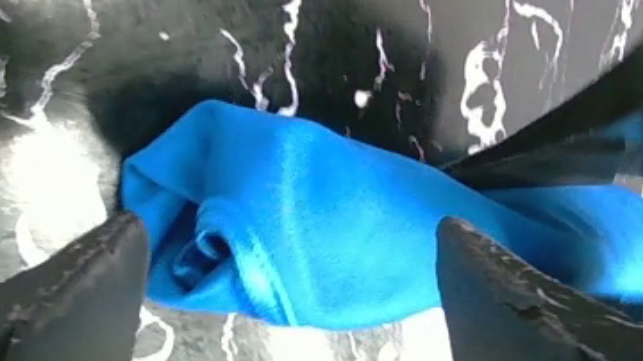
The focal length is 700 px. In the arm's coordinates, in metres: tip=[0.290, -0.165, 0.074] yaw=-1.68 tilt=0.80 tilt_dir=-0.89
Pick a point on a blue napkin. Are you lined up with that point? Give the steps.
Blue napkin: pixel (279, 220)
Spot straight below the gripper: (211, 178)
Offset right in the image ≈ 0.011 m
Offset up in the image ≈ -0.009 m
Image right, in the arm's axes = (cos(yaw), sin(yaw)) = (cos(-1.68), sin(-1.68)) = (-0.109, -0.994)
Image up, in the arm's axes = (-sin(yaw), cos(yaw)) = (0.994, -0.109)
Move = offset right · image right + offset up · image up = 0.011 · (-0.109, -0.994) + (-0.009) · (0.994, -0.109) = (-0.010, -0.010) m
New position = tip + move = (0.290, -0.165) + (-0.010, -0.010) = (0.280, -0.175) m
Length of the move = √((-0.010)² + (-0.010)²) = 0.014 m
Lined up (within 0.02 m)? 0.014 < 0.02, so yes
